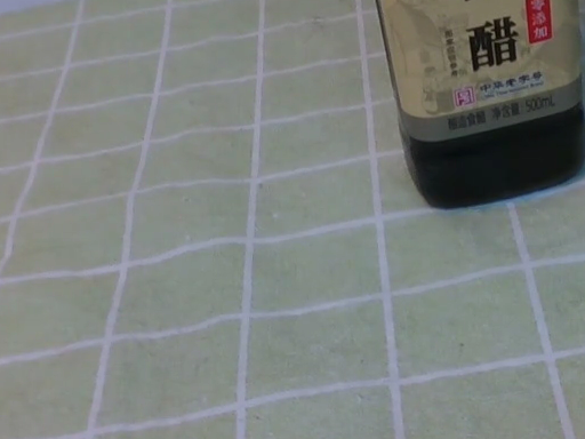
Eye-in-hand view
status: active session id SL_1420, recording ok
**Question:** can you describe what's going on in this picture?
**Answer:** a dark bottle with a tan label and chinese writing is in the upper right, partly out of frame. the rest of the view is mostly an empty light green surface with a pale checked pattern.

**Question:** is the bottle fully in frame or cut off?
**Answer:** cut off, its top is out of view

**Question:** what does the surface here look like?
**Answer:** it's a pale green surface with a grid of whitish lines.

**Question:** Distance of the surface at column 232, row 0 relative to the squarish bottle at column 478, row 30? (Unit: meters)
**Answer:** 0.245 m

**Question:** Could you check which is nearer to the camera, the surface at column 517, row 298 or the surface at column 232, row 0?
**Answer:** the surface at column 517, row 298

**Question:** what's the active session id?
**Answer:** SL_1420

